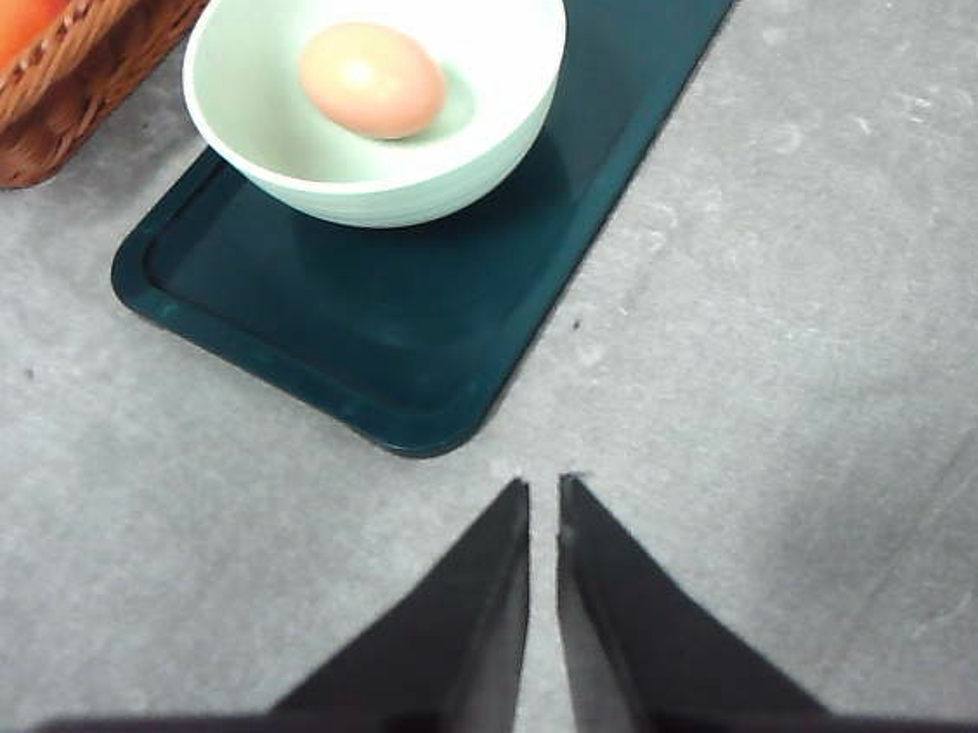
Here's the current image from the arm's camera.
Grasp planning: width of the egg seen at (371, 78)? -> Looks like 5.4 centimetres.
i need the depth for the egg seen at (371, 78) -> That's 28.7 centimetres.
